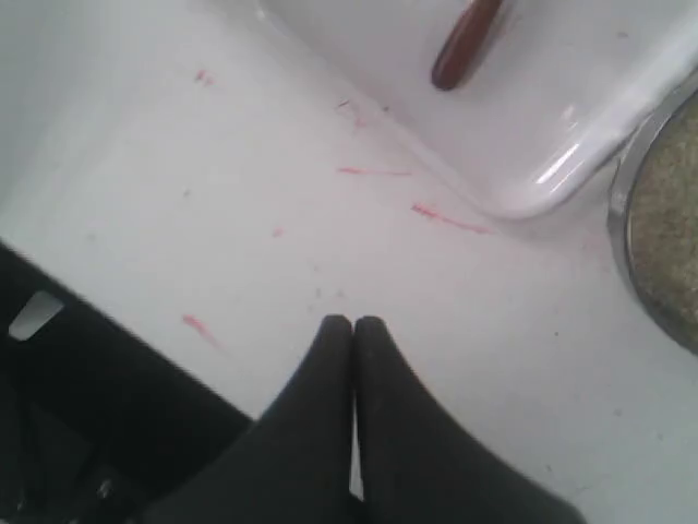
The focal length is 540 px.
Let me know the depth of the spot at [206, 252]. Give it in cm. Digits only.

30.3

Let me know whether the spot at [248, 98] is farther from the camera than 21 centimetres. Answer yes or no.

Yes.

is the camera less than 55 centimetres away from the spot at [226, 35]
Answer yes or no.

Yes.

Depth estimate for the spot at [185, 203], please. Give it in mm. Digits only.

300

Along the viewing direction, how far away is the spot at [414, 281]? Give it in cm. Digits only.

29.4

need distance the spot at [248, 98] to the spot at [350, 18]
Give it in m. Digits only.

0.068

